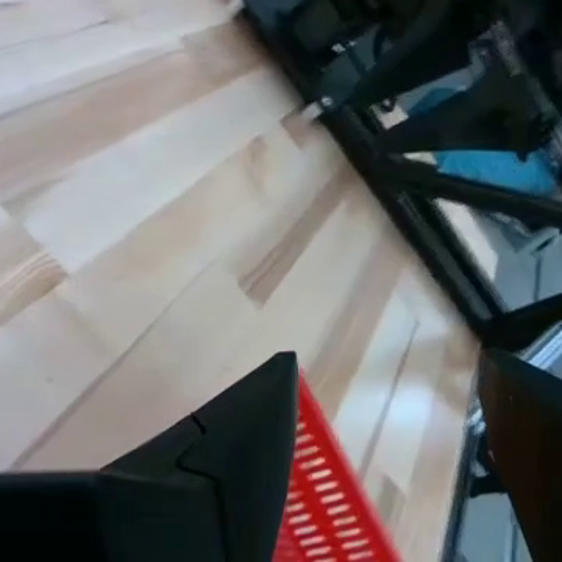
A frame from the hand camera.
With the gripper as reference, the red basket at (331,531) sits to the left.
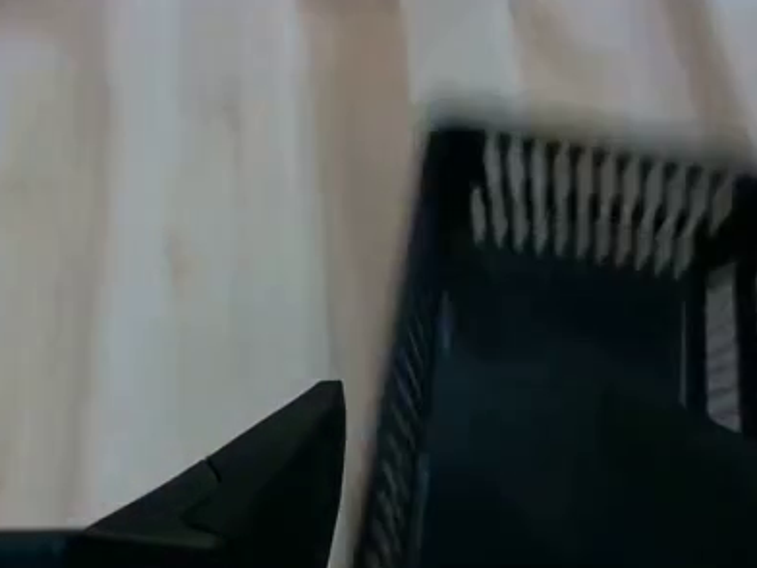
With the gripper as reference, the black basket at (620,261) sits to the right.
